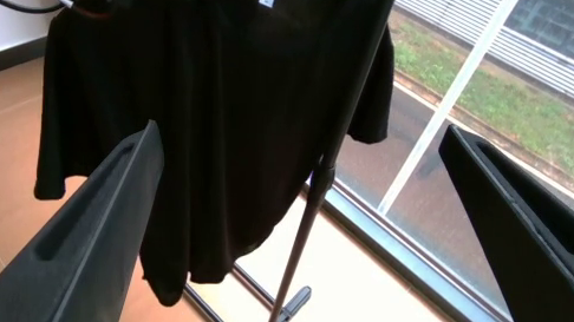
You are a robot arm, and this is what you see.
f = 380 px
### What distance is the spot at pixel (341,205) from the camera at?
~1410 mm

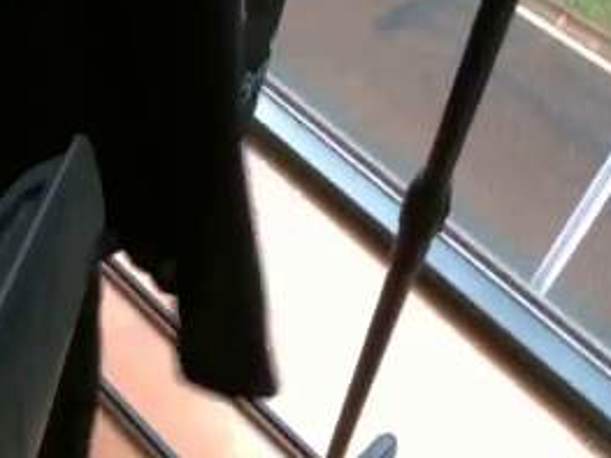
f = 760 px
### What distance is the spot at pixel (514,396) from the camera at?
~1282 mm

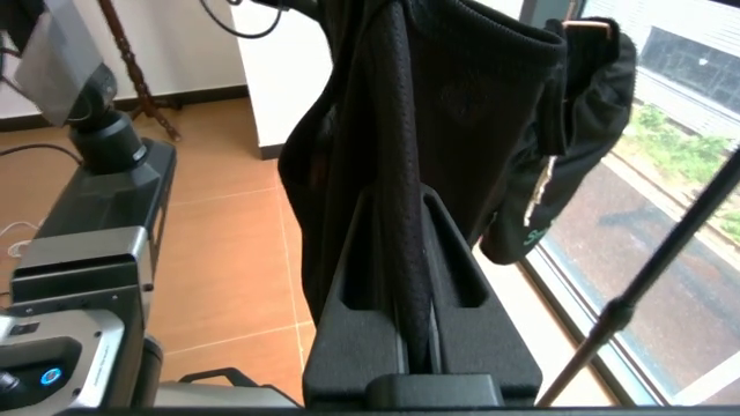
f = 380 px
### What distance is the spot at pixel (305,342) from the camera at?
~1265 mm

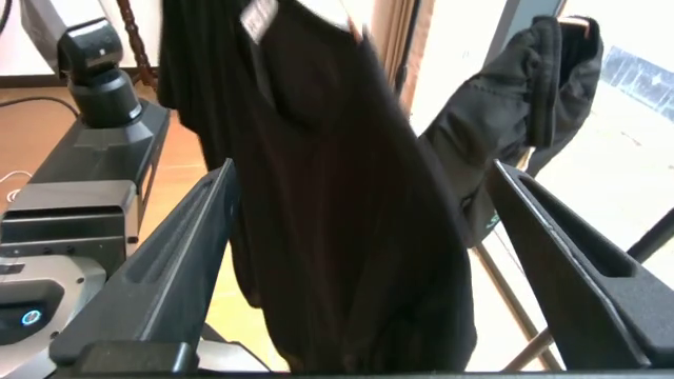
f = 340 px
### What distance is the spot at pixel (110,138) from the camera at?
~528 mm

